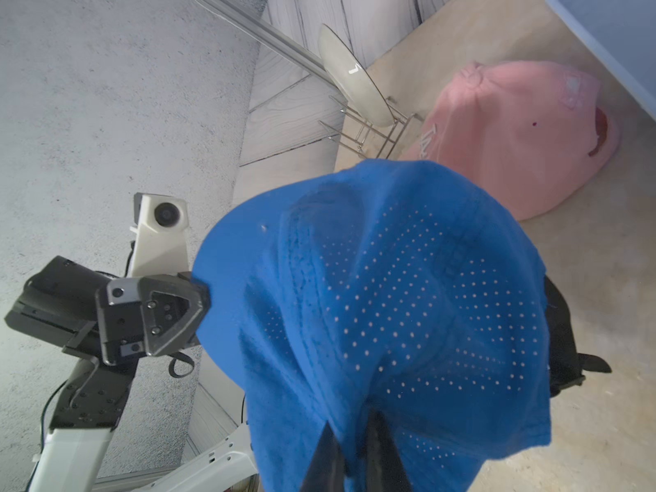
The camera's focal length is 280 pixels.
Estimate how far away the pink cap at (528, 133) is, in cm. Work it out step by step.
Real span: about 16.2 cm
Opposite edges: (442, 89), (598, 170)
Apparent span = sqrt((598 - 442)^2 + (170 - 89)^2) = 176 px
Depth = focal length * real span / apparent span = 280 * 16.2 / 176 = 25.8 cm
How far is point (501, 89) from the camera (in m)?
0.246
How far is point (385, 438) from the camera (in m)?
0.077
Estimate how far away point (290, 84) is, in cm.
67.6
